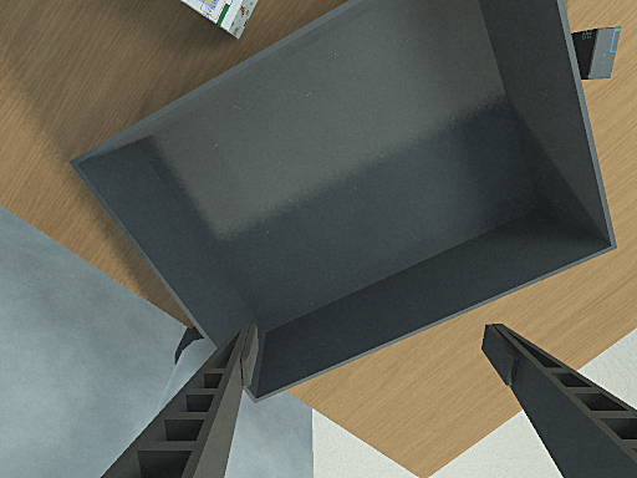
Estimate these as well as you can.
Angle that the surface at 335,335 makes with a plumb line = 0°
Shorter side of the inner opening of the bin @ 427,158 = 24.8 cm
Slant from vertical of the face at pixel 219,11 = 90°
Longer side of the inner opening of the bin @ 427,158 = 33.4 cm
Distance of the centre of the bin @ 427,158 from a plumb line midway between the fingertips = 2.6 cm
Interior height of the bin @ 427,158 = 10.3 cm
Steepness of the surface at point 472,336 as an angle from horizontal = 0°
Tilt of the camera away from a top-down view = 22°
